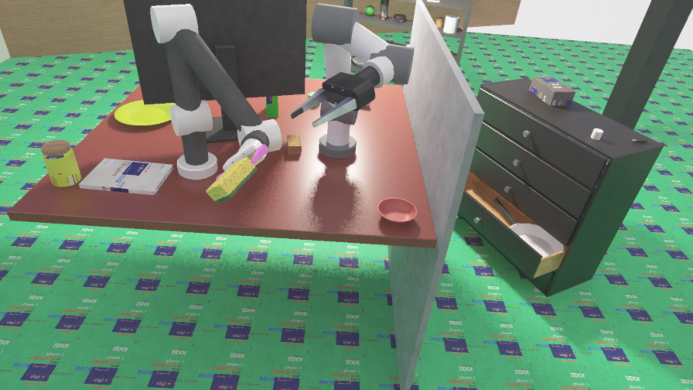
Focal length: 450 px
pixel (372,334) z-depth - 1.71 m
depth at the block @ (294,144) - 1.39 m
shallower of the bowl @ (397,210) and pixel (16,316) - the bowl @ (397,210)
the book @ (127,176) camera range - 1.21 m
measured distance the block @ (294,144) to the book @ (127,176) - 0.48 m
